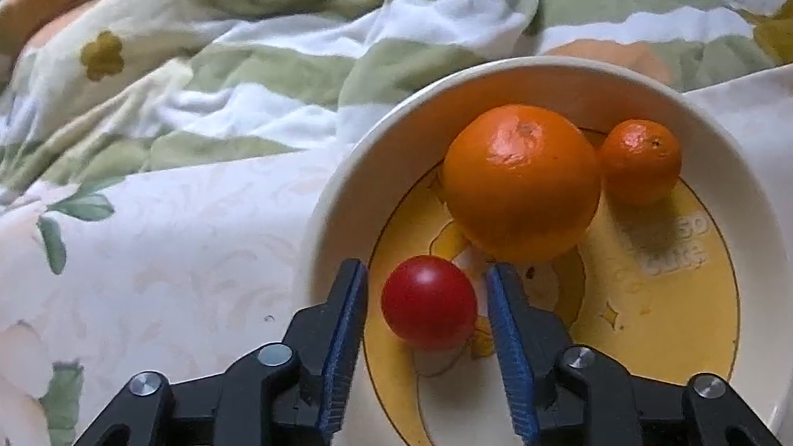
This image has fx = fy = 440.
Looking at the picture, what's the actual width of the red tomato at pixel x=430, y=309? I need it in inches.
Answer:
1.2 in
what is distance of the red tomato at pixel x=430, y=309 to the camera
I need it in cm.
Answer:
13.5 cm
